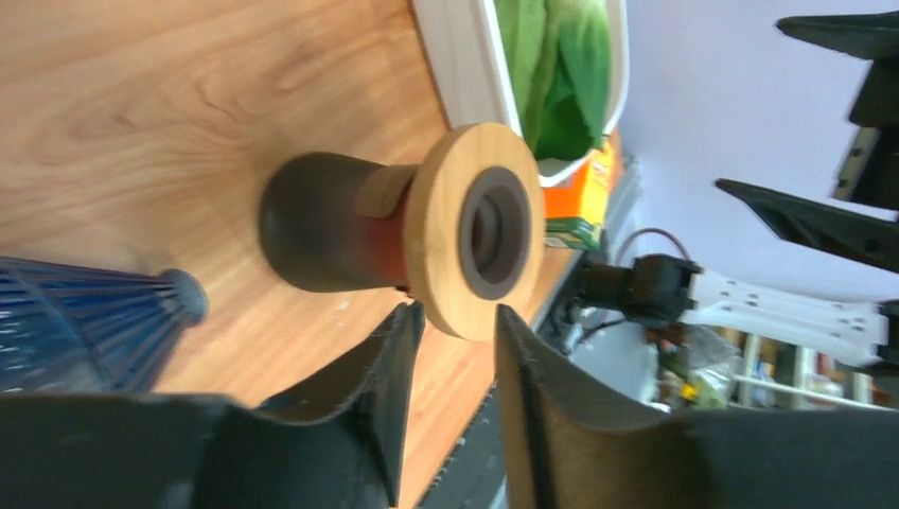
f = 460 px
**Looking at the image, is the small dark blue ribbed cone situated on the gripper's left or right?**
Left

